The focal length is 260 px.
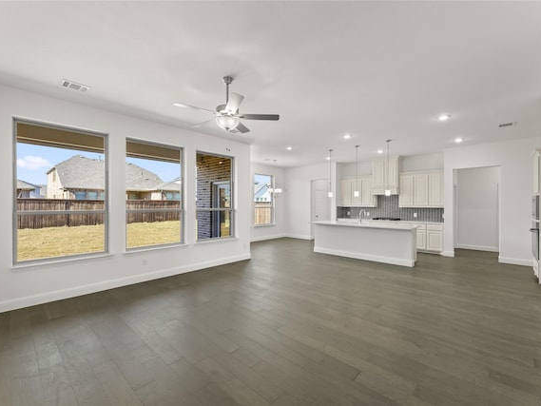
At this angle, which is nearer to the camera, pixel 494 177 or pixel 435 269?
pixel 435 269

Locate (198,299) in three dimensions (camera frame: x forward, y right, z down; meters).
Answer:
(3.76, -1.06, 1.41)

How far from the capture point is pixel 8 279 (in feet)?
10.9

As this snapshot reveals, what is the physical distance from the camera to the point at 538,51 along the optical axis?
2701mm

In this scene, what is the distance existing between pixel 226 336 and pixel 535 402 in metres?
2.48

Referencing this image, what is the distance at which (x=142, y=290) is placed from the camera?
13.6ft

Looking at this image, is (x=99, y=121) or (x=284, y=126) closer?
(x=99, y=121)

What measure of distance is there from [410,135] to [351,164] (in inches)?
159

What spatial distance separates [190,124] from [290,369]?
4355mm

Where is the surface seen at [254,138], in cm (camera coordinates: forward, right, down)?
(600, -38, -149)

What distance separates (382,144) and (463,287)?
3658 millimetres

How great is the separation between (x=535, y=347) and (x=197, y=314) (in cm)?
356

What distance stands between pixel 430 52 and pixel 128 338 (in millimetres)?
4256

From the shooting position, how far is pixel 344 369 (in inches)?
87.1

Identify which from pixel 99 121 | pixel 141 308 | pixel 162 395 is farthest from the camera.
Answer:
pixel 99 121

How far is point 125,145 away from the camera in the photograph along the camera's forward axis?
14.7 feet

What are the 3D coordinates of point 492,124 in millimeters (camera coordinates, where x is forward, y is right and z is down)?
(5062, 4176, -1492)

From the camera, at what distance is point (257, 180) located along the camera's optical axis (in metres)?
9.87

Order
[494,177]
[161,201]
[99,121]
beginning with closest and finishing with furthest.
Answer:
[99,121]
[161,201]
[494,177]

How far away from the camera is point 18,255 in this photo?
350 centimetres

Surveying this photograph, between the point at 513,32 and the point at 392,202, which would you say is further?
the point at 392,202

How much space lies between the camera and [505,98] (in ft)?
12.7

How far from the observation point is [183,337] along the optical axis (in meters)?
2.72
